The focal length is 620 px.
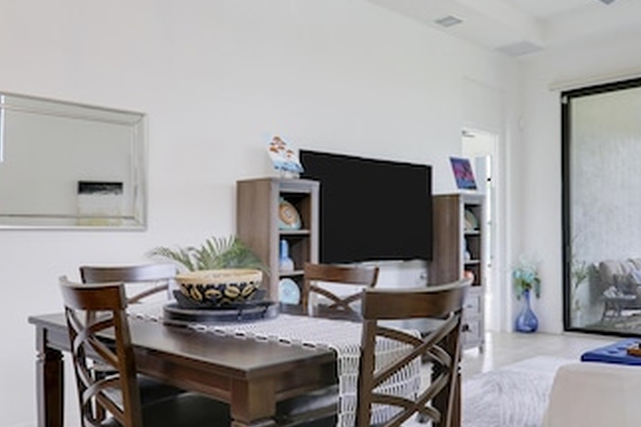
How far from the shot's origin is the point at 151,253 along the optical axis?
3.99m

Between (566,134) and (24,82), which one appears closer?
(24,82)

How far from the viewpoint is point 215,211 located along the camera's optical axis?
4.34m

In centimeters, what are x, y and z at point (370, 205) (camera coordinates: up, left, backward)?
(6, -43, -522)

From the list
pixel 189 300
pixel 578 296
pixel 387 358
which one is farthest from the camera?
pixel 578 296

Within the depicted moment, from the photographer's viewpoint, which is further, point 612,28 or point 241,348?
point 612,28

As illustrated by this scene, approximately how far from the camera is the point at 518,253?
7.05m

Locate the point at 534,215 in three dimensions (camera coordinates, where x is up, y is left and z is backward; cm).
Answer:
(-3, -248, -699)

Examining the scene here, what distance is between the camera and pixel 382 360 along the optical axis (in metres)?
1.63

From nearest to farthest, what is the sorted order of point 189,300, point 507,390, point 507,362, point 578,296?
point 189,300 < point 507,390 < point 507,362 < point 578,296

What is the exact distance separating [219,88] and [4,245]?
171 cm

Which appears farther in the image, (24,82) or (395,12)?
(395,12)

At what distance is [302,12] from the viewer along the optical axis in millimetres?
4917

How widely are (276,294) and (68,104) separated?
1.75 meters

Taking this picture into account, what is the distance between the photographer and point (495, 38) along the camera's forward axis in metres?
6.32

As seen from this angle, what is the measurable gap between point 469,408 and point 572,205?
11.8 ft

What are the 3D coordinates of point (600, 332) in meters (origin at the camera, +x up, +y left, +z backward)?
(-1.29, -3.04, -6.49)

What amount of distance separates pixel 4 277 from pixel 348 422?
102 inches

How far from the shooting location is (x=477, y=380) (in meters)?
4.67

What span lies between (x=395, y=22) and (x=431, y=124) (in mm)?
1021

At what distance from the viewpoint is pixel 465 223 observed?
6.02 meters

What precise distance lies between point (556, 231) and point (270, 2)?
4079mm

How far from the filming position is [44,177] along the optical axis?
3.57 meters
